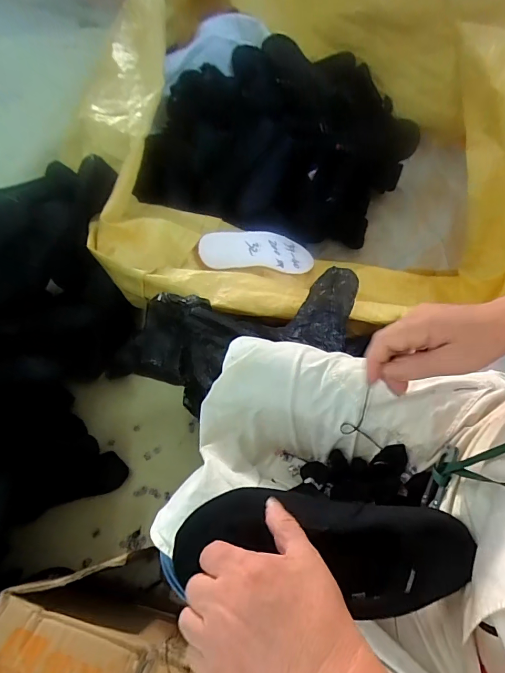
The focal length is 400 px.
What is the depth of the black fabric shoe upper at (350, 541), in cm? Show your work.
Edges: (176, 534), (472, 575)
Physical size ~ 25.0 cm
Size in the image = sqrt((472 - 176)**2 + (575 - 534)**2) = 299 px
Distance = focal length * physical size / size in the image = 400 * 25.0 / 299 = 33.4 cm
